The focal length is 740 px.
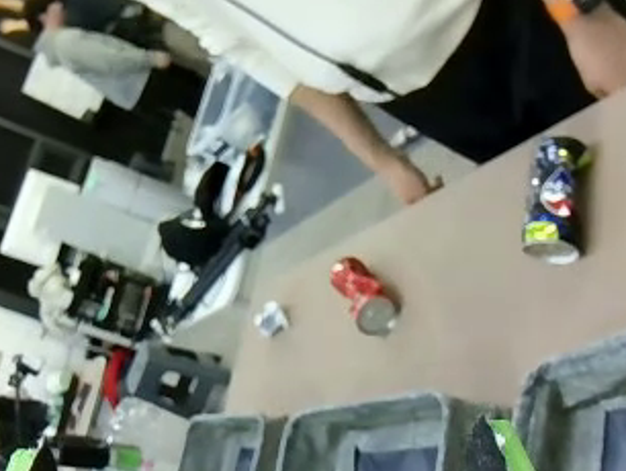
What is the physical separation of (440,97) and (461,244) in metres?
0.210

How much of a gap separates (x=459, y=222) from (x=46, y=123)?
5.556 meters

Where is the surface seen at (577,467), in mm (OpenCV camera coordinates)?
(209, 178, 542)

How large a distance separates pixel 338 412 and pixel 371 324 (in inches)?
5.51

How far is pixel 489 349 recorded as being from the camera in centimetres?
71.5

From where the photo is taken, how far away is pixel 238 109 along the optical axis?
6.629 ft

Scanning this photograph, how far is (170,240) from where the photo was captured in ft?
6.708

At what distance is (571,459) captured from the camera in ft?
1.802

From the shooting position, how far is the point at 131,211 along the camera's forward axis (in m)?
4.473

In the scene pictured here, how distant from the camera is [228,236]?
6.446 feet

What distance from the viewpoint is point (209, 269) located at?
205.0 centimetres

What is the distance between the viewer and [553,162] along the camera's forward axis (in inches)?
25.87

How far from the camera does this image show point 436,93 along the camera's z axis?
36.10 inches

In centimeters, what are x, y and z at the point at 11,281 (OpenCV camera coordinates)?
(-236.1, 35.7, 555.9)

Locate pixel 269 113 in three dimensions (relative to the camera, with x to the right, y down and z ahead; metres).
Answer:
(-0.117, -0.332, 2.028)

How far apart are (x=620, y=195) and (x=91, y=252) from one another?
14.086ft

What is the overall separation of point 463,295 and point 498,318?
0.070 m
